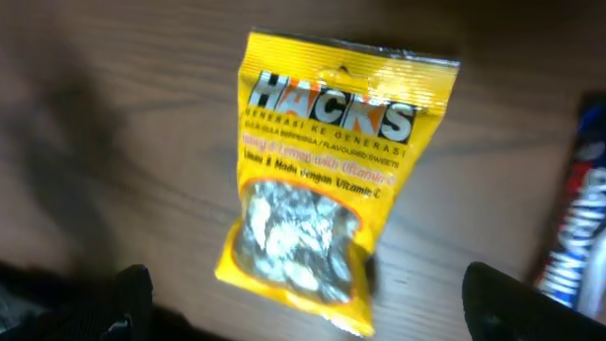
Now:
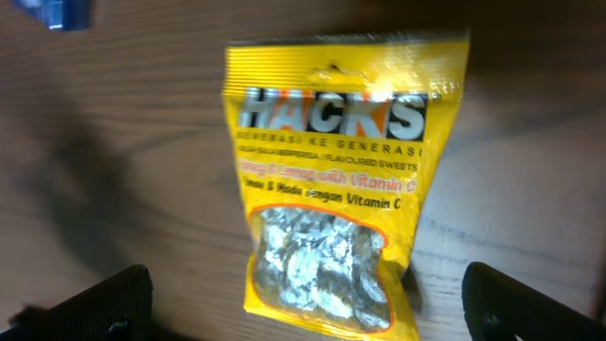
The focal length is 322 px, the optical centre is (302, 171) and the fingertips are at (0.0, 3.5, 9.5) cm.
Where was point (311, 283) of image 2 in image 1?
[288, 255]
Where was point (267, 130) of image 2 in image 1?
[274, 112]
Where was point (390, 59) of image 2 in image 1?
[392, 71]
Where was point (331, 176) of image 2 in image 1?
[325, 161]
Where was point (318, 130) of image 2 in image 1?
[320, 120]
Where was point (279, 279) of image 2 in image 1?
[258, 249]
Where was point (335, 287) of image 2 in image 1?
[309, 260]
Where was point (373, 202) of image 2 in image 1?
[358, 188]
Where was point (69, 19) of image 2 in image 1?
out of view
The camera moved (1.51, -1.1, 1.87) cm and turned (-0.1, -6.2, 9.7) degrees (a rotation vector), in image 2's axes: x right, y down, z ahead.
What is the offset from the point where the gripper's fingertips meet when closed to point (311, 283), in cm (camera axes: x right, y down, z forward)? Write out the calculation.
Match in image 1: (288, 255)
Lens distortion: small
Without the rotation = (288, 255) rotated by (0.1, 6.2, -9.7) degrees = (337, 253)
Parallax in y = 253 - 283 = -30 px
Pixels from centre = 253 - 171 = 82 px
Depth = (focal length * move down - pixels from centre * move ahead) / parallax = (322 * (-1.1) - 82 * 1.87) / (-30) = (-354.2 - 153.34) / (-30) = -507.54 / (-30) = 16.9 cm
Right of the camera = (x - centre x) * depth / focal length = (311 - 302) * 16.9 / 322 = 0.5 cm
Down from the camera = (y - centre y) * depth / focal length = (283 - 171) * 16.9 / 322 = 5.9 cm
Offset = (right, down, depth) - fingertips = (0.5, 5.9, 16.9) - (0.0, 3.5, 9.5) = (0.5, 2.4, 7.4) cm
If I closed now, would that point be between the fingertips? no
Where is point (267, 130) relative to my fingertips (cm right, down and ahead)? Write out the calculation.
Match in image 1: (274, 112)
Lens distortion: small
Without the rotation = (274, 112) rotated by (0.1, 6.2, -9.7) degrees = (299, 114)
Parallax in x = 299 - 267 = 32 px
Pixels from centre = 299 - 302 = -3 px
Depth = (focal length * move right - pixels from centre * move ahead) / parallax = (322 * 1.51 - (-3) * 1.87) / 32 = (486.22 - (-5.61)) / 32 = 491.83 / 32 = 15.4 cm
Right of the camera = (x - centre x) * depth / focal length = (267 - 302) * 15.4 / 322 = -1.7 cm
Down from the camera = (y - centre y) * depth / focal length = (130 - 171) * 15.4 / 322 = -2.0 cm
Offset = (right, down, depth) - fingertips = (-1.7, -2.0, 15.4) - (0.0, 3.5, 9.5) = (-1.7, -5.5, 5.9) cm
If I closed now, would that point be between the fingertips? no
